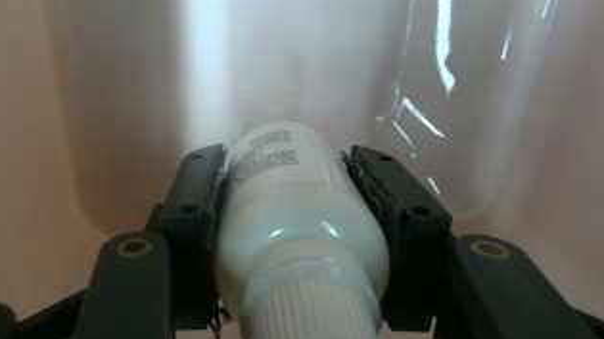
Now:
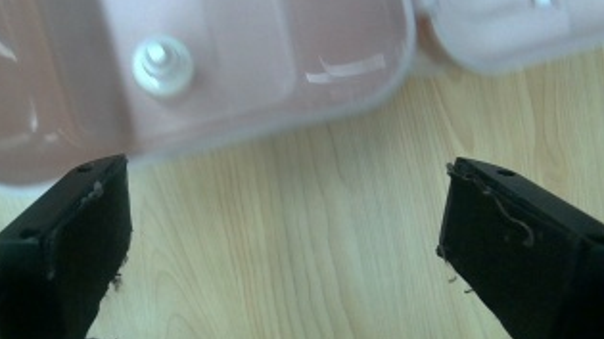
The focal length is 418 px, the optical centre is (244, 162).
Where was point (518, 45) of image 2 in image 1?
out of view
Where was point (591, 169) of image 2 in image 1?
out of view
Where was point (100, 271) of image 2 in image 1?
on the gripper
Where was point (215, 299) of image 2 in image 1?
out of view
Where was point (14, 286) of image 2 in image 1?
on the gripper
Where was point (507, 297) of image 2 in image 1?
on the gripper
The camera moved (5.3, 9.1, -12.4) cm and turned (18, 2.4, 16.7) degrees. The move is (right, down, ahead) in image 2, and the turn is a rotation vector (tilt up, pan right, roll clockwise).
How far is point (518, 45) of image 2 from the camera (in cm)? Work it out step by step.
Same point in image 1: out of view, so can't triangulate
Depth by eye ≈ 29.4 cm
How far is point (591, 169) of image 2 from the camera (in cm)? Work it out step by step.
Same point in image 1: out of view, so can't triangulate
Depth by eye ≈ 30.5 cm
